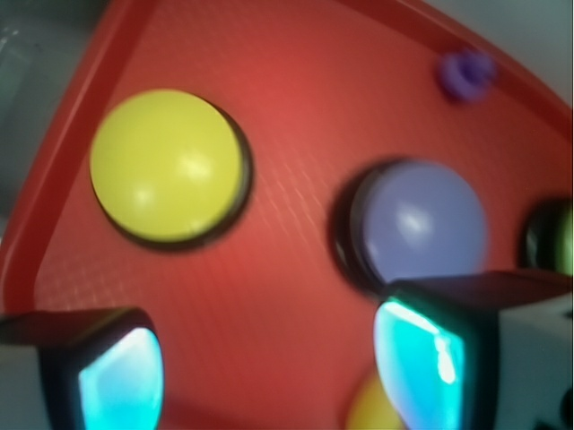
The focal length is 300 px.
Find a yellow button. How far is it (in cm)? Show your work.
Location: (168, 160)
Edges: (115, 108), (218, 225)
Apparent span = √((218 − 115)² + (225 − 108)²) = 156 px
Physical span ≈ 7.4 cm
Depth = focal length × physical span / apparent span = 300 × 7.4 / 156 = 14.2 cm
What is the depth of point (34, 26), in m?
0.169
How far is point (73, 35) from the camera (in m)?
0.171
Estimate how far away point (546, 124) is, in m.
0.206
